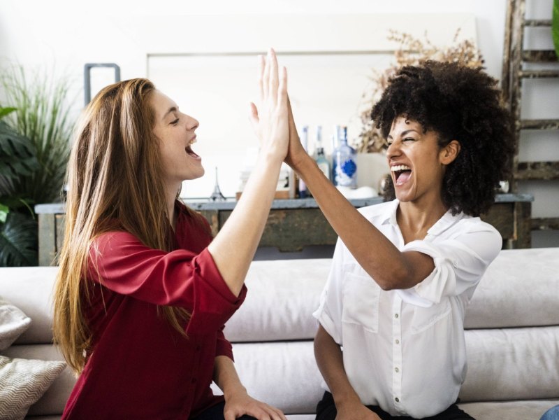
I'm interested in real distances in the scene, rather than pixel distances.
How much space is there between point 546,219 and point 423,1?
1.50m

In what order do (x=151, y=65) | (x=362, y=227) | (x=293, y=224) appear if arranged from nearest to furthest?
(x=362, y=227) < (x=293, y=224) < (x=151, y=65)

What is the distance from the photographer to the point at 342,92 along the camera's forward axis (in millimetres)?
3453

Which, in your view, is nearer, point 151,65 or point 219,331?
point 219,331

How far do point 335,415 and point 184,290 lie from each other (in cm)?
59

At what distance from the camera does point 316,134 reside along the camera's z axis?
3.09 m

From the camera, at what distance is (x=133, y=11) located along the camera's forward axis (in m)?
3.42

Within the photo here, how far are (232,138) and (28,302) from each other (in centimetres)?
188

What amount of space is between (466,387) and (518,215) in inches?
56.4

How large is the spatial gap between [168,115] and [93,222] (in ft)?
1.02

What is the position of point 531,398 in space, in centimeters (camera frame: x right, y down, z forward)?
(78, 59, 180)

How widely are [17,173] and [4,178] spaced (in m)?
0.36

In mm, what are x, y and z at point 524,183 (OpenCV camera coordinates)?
(1517, -162, 3578)

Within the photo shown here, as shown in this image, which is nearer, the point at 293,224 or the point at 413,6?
the point at 293,224

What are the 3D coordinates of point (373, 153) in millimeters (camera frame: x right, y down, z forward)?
(556, -333, 3420)

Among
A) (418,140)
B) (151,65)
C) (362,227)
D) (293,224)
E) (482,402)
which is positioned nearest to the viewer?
(362,227)

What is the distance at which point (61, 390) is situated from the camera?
1648 millimetres

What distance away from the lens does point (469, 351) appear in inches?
69.9

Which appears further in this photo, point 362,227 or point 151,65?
point 151,65

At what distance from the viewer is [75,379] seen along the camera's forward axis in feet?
5.48

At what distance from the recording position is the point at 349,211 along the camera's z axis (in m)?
1.14

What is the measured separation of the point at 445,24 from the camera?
346 centimetres

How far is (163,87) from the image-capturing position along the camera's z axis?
3.44 meters
